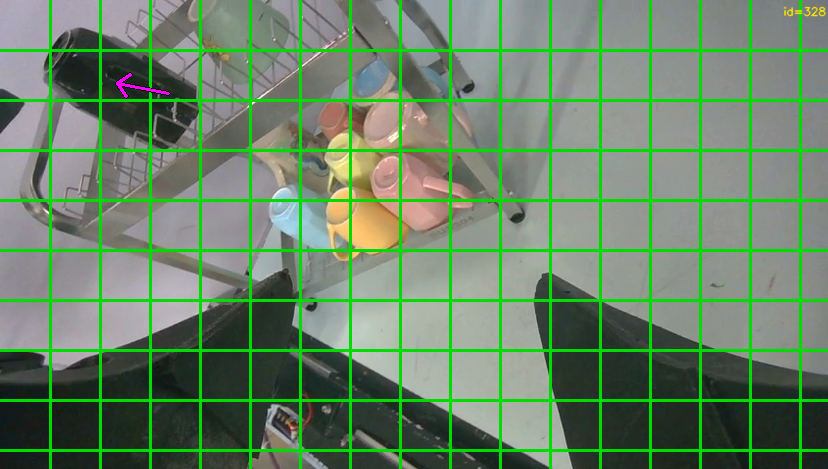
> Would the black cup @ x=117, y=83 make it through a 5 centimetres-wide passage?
no
